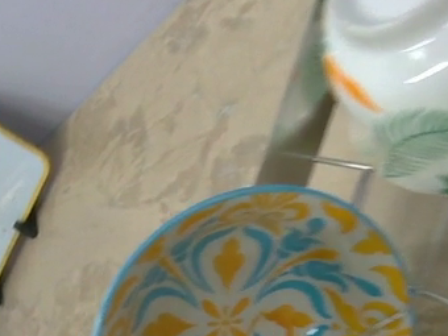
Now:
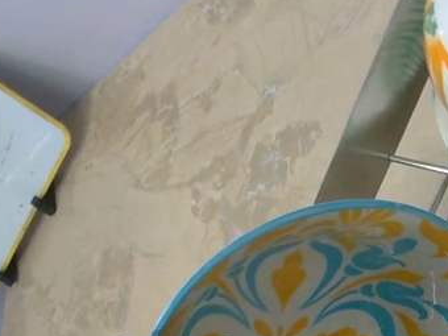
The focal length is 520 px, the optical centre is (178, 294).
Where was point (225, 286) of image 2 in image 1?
[174, 270]
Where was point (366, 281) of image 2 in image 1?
[295, 262]
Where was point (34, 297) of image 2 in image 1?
[19, 317]
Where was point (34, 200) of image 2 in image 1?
[17, 225]
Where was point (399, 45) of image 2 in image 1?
[315, 64]
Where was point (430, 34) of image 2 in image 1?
[322, 54]
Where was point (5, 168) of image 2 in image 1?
out of view
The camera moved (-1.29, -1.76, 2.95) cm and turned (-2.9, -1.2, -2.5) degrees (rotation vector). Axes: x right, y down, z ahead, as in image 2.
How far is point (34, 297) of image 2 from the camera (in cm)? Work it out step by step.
Same point in image 1: (19, 317)
Lens distortion: small
Without the rotation = (19, 317) rotated by (2.9, 1.2, 2.5) degrees = (31, 284)
Disparity in y = 284 − 297 = -13 px
Pixels from centre = 284 − 294 = -10 px
Depth = (focal length × move down − pixels from centre × move ahead) ÷ disparity = (520 × (-1.76) − (-10) × 2.95) ÷ (-13) = (-915.2 − (-29.5)) ÷ (-13) = -885.7 ÷ (-13) = 68.1 cm
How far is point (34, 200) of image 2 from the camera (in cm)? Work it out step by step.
Same point in image 1: (17, 225)
Lens distortion: small
Without the rotation = (17, 225) rotated by (2.9, 1.2, 2.5) degrees = (31, 192)
Disparity in y = 192 − 200 = -8 px, too small to triangulate
Depth by eye ≈ 65.5 cm
